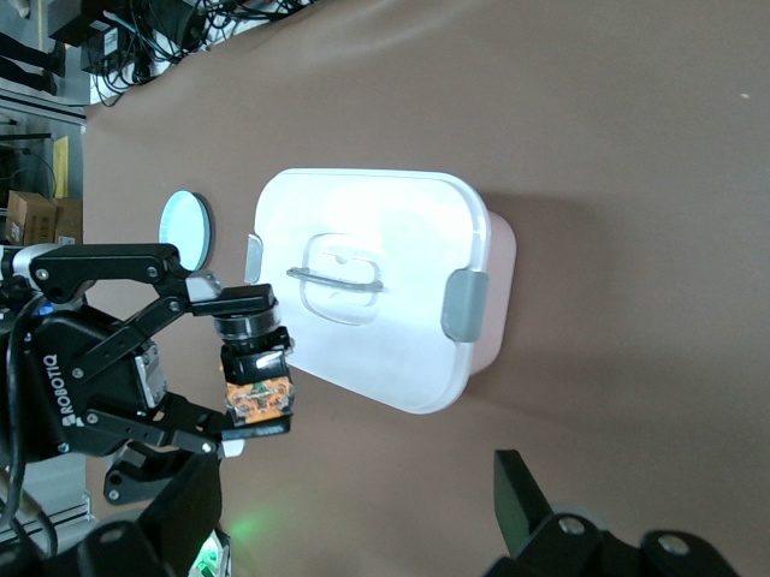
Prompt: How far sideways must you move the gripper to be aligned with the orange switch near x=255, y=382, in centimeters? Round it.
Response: Just about 6 centimeters to the left.

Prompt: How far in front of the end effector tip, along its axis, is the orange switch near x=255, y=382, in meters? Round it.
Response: The orange switch near x=255, y=382 is 0.08 meters ahead.

